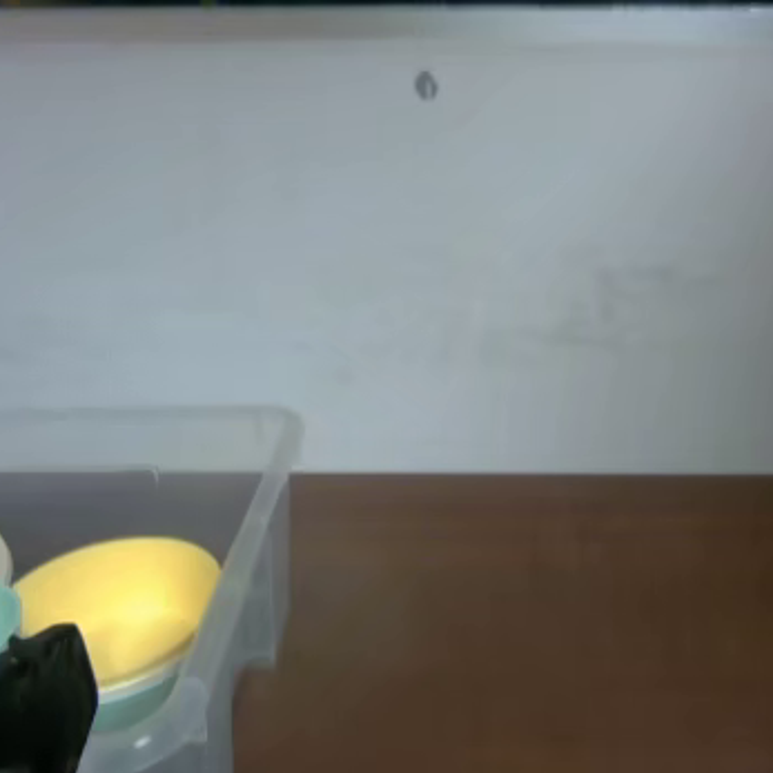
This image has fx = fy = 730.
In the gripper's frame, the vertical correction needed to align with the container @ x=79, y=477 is 17 centimetres down.
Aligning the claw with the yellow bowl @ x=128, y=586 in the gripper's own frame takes 19 centimetres left and 21 centimetres down.
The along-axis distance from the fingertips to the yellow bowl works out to 27 centimetres.
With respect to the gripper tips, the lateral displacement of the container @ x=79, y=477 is 24 centimetres left.
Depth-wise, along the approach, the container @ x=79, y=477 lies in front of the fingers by 33 centimetres.
